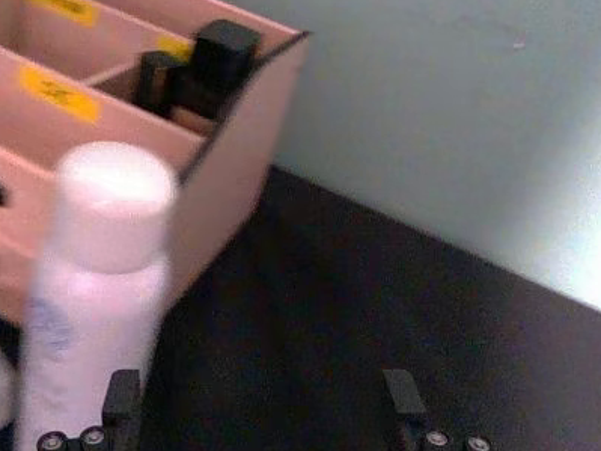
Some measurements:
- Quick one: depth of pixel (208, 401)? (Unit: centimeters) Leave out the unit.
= 29.0
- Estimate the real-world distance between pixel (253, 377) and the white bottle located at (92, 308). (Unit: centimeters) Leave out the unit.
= 15.3
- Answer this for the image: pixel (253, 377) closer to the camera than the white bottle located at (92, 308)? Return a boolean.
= false
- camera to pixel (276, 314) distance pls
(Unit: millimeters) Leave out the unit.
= 354
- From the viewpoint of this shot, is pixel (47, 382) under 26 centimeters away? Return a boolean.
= true
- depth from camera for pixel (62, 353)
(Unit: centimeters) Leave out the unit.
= 18.2
